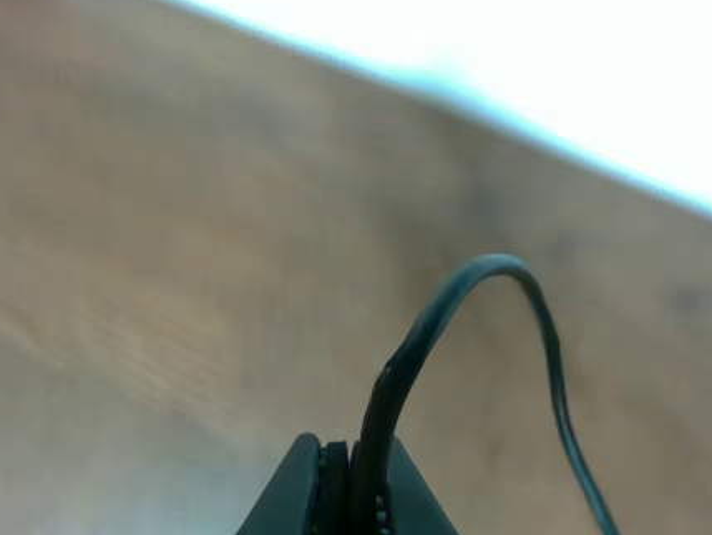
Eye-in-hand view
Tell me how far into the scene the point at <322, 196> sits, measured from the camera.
Approximately 470 millimeters
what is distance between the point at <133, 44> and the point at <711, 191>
Approximately 543 millimeters
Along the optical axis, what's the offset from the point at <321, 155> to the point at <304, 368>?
Approximately -67 millimeters
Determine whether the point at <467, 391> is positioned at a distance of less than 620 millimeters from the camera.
Yes
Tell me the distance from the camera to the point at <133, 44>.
Approximately 515 millimeters
